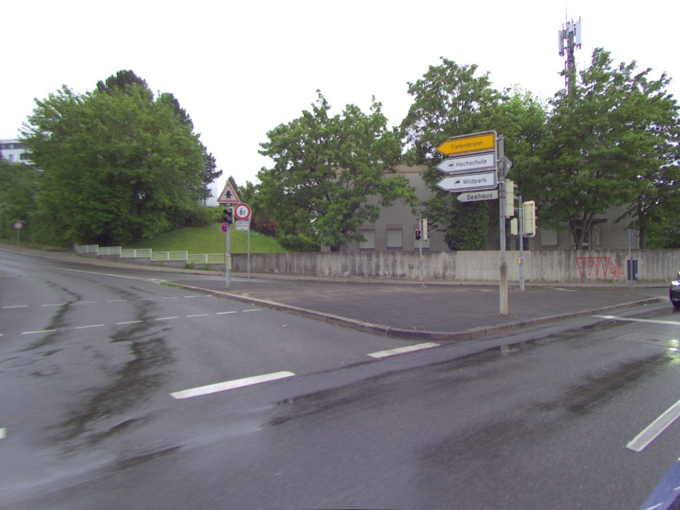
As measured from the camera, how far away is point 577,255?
2507 cm

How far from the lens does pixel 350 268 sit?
25825mm

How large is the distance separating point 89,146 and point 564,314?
37466 millimetres

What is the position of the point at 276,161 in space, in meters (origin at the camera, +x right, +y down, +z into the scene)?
(-4.11, -5.80, 27.29)

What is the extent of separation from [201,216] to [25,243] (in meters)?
20.2

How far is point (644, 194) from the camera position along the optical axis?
29.2 metres

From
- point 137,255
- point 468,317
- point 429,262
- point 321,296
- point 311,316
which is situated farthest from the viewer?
point 137,255

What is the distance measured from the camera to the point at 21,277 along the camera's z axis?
65.1 feet

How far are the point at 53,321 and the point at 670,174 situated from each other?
109 ft

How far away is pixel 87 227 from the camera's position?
38361 millimetres

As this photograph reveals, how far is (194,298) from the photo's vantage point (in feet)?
43.8

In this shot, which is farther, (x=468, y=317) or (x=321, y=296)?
(x=321, y=296)

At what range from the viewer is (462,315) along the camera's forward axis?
375 inches

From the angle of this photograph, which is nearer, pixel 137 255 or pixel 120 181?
pixel 137 255

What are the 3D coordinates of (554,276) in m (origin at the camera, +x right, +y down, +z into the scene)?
(12.93, 1.27, 25.05)

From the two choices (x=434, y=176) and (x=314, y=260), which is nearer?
(x=314, y=260)

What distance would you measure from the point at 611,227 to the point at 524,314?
28770 millimetres

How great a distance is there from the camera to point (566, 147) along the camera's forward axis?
25111mm

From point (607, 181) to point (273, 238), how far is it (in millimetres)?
37711

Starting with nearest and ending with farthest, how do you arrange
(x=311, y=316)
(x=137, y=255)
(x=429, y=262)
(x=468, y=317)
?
(x=468, y=317)
(x=311, y=316)
(x=429, y=262)
(x=137, y=255)

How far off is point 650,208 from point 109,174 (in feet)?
138

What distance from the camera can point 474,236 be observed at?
26072 millimetres

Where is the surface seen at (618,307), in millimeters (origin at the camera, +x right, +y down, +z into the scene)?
(7994, 1461, 11863)
